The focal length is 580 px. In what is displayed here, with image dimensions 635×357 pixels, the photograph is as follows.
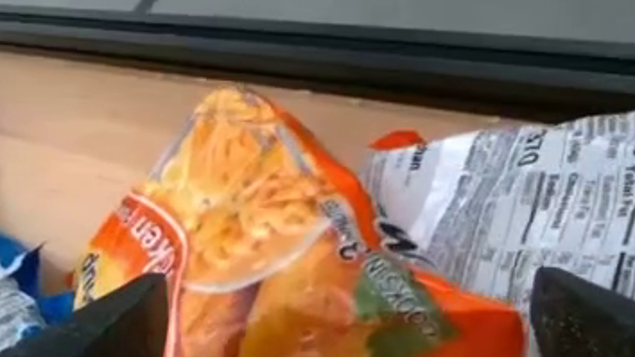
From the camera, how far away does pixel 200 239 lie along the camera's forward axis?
0.479ft

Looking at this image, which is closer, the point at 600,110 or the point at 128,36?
the point at 600,110

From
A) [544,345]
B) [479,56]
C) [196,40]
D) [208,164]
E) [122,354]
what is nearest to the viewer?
[122,354]

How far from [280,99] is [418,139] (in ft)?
0.226

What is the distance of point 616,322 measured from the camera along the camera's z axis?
8.4 cm

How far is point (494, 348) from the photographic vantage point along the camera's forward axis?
0.114 m

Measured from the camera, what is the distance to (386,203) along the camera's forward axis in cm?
18.0

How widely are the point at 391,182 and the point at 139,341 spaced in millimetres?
109

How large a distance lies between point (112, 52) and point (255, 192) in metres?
0.196

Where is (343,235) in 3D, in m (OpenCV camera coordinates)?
(0.005, 0.012, 0.124)

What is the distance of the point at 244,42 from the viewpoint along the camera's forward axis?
26.1 centimetres

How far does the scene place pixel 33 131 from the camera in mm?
314

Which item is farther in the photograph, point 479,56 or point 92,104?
point 92,104

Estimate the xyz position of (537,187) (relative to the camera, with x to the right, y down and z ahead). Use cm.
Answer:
(5.7, 0.2, 15.4)

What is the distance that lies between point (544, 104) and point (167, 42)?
17.2 cm

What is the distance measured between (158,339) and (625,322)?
7.3cm

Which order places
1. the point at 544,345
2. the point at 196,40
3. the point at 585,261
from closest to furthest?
the point at 544,345, the point at 585,261, the point at 196,40

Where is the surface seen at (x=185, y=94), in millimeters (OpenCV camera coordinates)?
(-64, -41, 283)

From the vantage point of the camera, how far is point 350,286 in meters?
0.116

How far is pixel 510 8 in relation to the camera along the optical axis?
1.281 metres

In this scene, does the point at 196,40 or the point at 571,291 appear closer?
the point at 571,291

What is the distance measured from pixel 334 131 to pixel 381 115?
0.020 metres

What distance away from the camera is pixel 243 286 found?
0.127 metres
